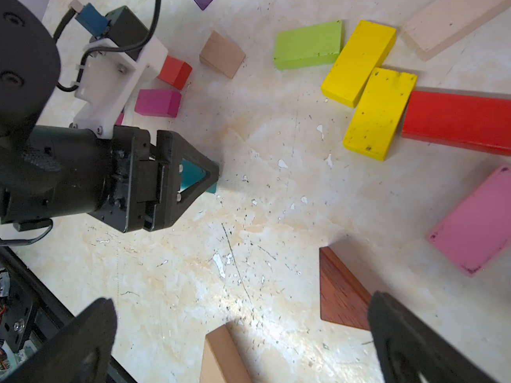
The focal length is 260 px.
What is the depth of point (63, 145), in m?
0.162
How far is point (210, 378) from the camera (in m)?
0.199
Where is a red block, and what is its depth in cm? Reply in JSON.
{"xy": [464, 122], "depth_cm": 16.9}
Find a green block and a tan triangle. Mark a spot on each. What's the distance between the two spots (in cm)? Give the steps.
Green block: pixel (307, 44), depth ≈ 23.6 cm
Tan triangle: pixel (224, 369), depth ≈ 20.0 cm
Difference across the image ≈ 25.4 cm
Depth difference = 23.6 - 20.0 = 3.6 cm
Straight-line distance = √(difference across the image² + depth difference²) = √(25.4² + 3.6²) = 25.7 cm
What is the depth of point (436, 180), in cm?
18.2
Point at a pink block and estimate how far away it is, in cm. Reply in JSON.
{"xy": [492, 218], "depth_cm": 15.3}
